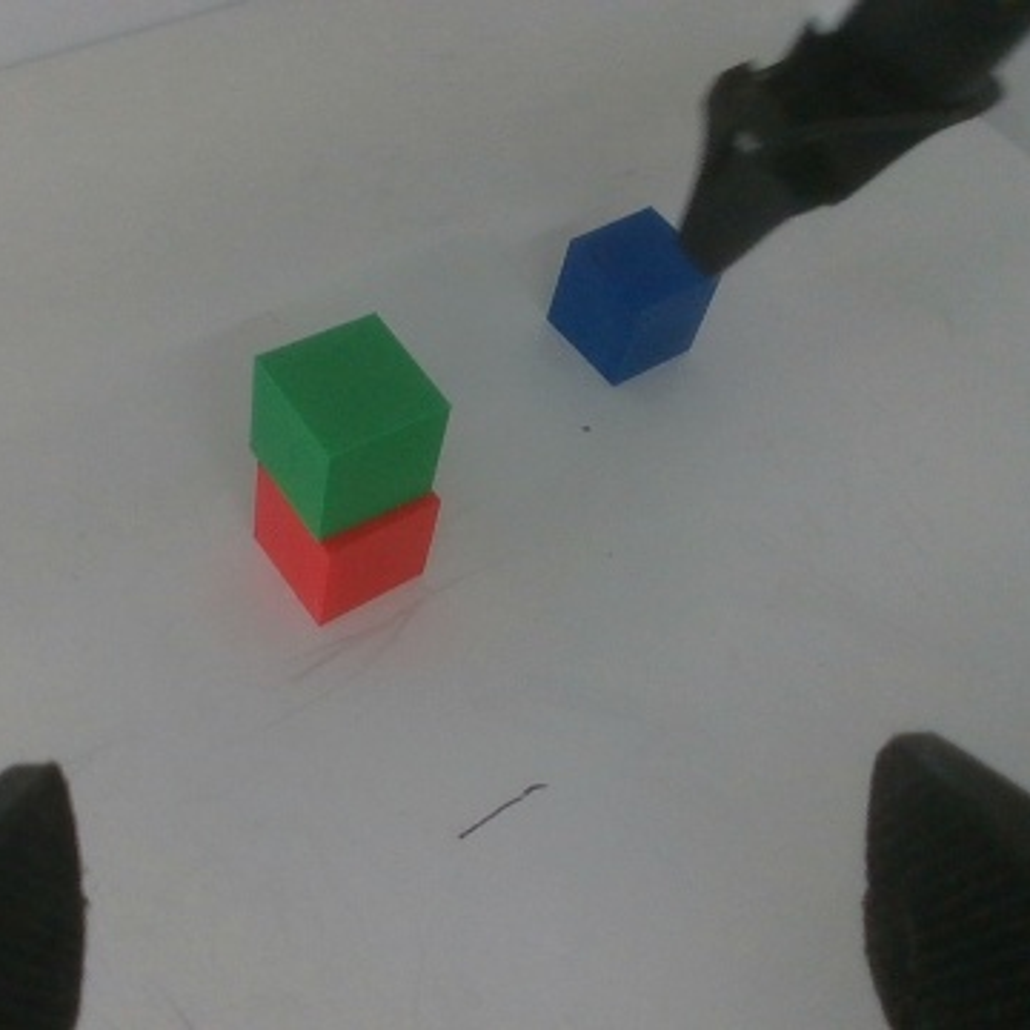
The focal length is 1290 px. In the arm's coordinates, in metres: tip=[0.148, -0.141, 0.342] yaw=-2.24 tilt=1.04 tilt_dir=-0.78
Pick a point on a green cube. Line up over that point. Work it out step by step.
Green cube: pixel (347, 404)
Going straight down, the gripper lands: below the image
Error right in the image ≈ 0.001 m
Error up in the image ≈ 0.256 m
Image right, in the arm's axes = (cos(yaw), sin(yaw)) = (cos(-2.24), sin(-2.24)) = (-0.620, -0.784)
Image up, in the arm's axes = (-sin(yaw), cos(yaw)) = (0.784, -0.620)
Move = error right × image right + error up × image up = 0.001 × (-0.620, -0.784) + 0.256 × (0.784, -0.620) = (0.200, -0.160) m
New position = tip + move = (0.148, -0.141) + (0.200, -0.160) = (0.348, -0.301) m
Length of the move = √(0.200² + (-0.160)²) = 0.256 m
Lined up already (within 0.02 m)? 0.256 ≥ 0.02, so no
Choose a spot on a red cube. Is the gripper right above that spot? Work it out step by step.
Red cube: pixel (341, 570)
Going straight down, the gripper lands: below the image
Error right in the image ≈ 0.007 m
Error up in the image ≈ 0.241 m
Image right, in the arm's axes = (cos(yaw), sin(yaw)) = (cos(-2.24), sin(-2.24)) = (-0.620, -0.784)
Image up, in the arm's axes = (-sin(yaw), cos(yaw)) = (0.784, -0.620)
Move = error right × image right + error up × image up = 0.007 × (-0.620, -0.784) + 0.241 × (0.784, -0.620) = (0.185, -0.155) m
New position = tip + move = (0.148, -0.141) + (0.185, -0.155) = (0.333, -0.296) m
Length of the move = √(0.185² + (-0.155)²) = 0.241 m
Lined up (within 0.02 m)? 0.241 ≥ 0.02, so no
